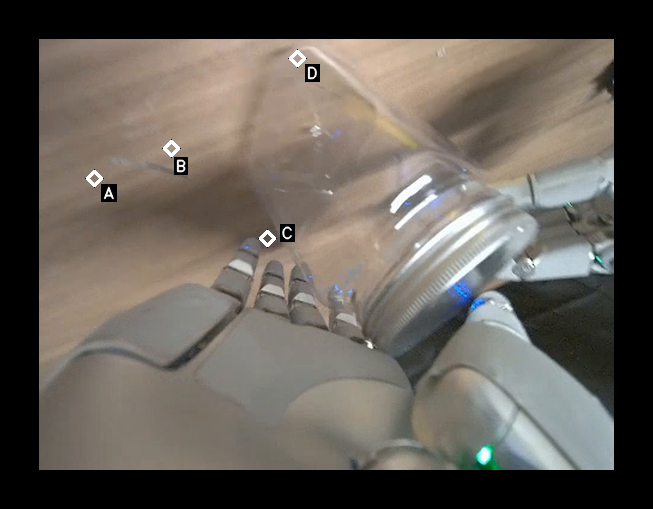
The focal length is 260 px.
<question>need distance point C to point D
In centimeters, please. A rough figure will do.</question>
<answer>14 cm</answer>
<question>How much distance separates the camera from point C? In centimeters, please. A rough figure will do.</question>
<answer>25 cm</answer>
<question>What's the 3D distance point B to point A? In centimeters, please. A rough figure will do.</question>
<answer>5 cm</answer>
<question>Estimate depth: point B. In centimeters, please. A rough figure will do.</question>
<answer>16 cm</answer>
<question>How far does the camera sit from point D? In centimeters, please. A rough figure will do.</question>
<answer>16 cm</answer>
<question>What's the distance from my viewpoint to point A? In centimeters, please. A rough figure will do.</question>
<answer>16 cm</answer>
